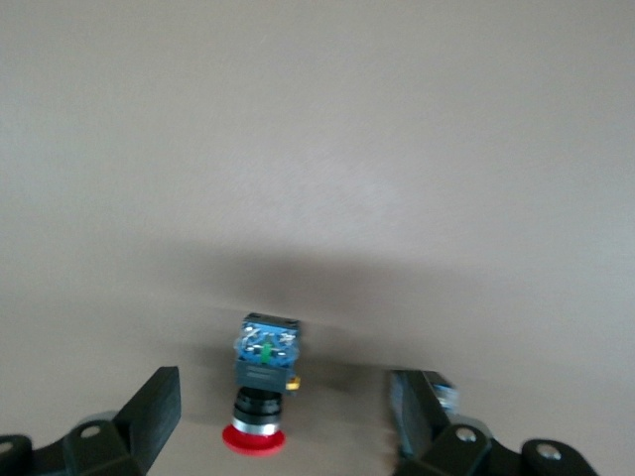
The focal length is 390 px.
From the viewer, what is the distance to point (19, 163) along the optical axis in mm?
249

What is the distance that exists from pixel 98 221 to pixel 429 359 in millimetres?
235

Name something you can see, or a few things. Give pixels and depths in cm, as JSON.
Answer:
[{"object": "button", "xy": [264, 381], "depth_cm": 22.6}]

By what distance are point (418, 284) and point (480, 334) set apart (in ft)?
0.176

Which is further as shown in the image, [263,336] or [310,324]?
[310,324]

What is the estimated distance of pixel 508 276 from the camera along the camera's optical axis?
250mm

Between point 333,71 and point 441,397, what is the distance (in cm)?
21.0

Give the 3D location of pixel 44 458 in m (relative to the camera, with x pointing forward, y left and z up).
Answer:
(0.102, 0.074, -0.059)

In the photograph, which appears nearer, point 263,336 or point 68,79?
point 263,336

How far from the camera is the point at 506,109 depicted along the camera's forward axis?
247 millimetres

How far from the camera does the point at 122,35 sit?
0.246 m

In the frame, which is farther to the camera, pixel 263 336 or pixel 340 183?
pixel 340 183

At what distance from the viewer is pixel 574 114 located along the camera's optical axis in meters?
0.247

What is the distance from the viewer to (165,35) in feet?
0.808

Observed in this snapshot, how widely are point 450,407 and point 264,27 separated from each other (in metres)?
0.261

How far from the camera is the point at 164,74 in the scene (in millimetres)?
247

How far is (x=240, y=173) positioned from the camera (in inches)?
9.80

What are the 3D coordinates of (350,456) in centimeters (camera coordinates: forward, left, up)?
(25.5, -2.0, -14.5)
